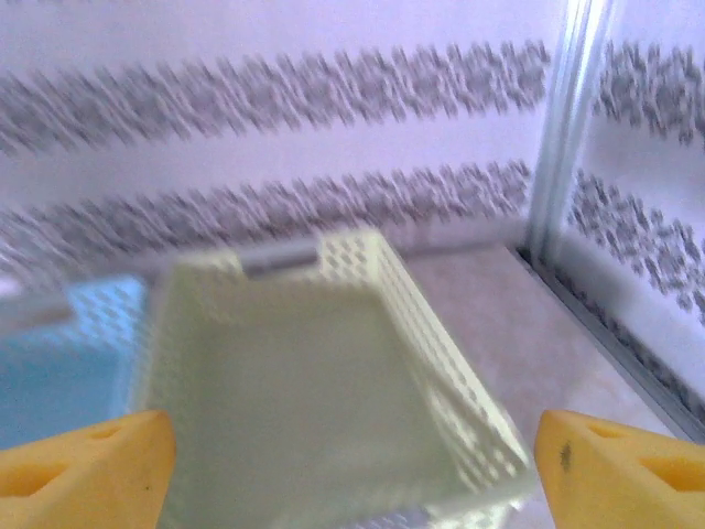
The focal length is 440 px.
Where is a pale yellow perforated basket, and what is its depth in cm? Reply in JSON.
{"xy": [324, 401], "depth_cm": 35.8}
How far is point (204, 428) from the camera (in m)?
0.341
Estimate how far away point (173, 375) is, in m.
0.332
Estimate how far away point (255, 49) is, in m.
0.432
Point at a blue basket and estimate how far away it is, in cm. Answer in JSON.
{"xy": [67, 374], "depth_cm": 39.5}
